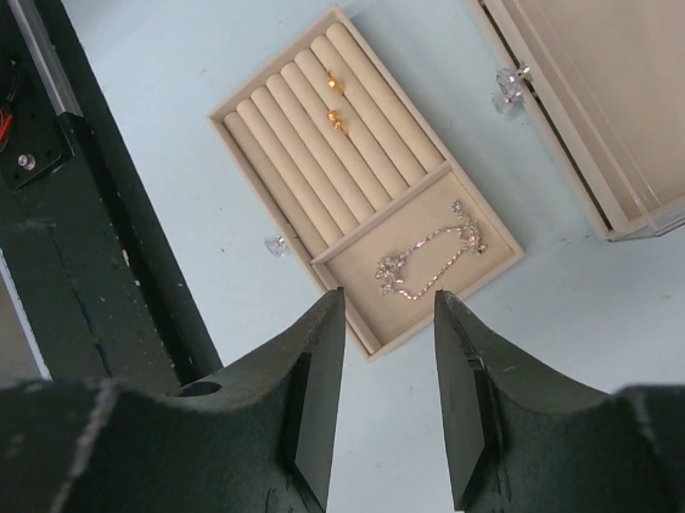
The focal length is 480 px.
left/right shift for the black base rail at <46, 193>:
Left: 31 cm.
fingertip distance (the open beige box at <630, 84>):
23 cm.
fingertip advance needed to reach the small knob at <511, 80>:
18 cm.
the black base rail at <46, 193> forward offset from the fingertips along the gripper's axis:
23 cm.
